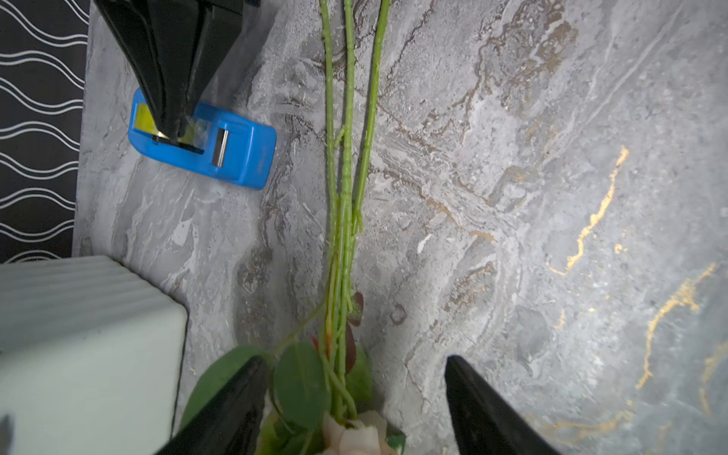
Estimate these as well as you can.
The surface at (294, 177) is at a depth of 20.5 centimetres.
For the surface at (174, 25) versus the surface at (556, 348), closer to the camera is the surface at (174, 25).
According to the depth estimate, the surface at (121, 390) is 20.5 centimetres from the camera.
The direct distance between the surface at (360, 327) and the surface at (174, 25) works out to 20.1 centimetres.
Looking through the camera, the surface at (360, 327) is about 19.1 centimetres away.
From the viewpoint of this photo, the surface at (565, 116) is 13.8 centimetres away.
